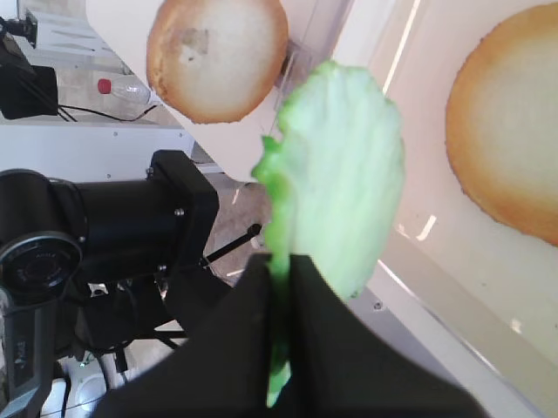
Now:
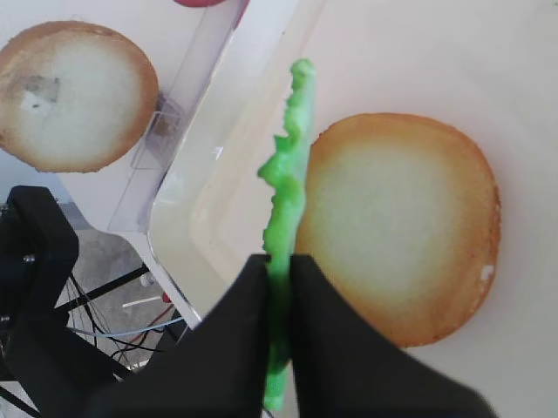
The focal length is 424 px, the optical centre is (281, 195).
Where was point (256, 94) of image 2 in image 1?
[396, 15]
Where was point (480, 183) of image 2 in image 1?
out of view
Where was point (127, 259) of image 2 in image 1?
[233, 228]
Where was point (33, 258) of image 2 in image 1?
[182, 211]
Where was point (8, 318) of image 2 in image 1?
[165, 267]
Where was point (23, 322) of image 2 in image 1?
[178, 270]
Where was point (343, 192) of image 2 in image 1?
[515, 95]
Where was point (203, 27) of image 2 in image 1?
out of view
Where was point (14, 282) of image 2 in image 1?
[168, 234]
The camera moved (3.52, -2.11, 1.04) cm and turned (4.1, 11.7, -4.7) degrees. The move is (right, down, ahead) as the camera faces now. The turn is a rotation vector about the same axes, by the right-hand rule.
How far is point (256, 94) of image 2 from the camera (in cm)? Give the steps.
Match in image 1: (396, 15)
Lens distortion: small
Without the rotation = (396, 15) rotated by (-4.1, -11.7, 4.7) degrees = (317, 61)
Shift in x = 317 - 256 = 61 px
Pixels from centre = 317 - 281 = 36 px
Depth = (focal length * move right - pixels from centre * move ahead) / shift = (424 * 3.52 - 36 * 1.04) / 61 = (1492.48 - 37.44) / 61 = 1455.04 / 61 = 23.9 cm
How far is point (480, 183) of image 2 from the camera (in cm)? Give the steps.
Match in image 1: out of view, so can't triangulate
Estimated depth: about 15.8 cm
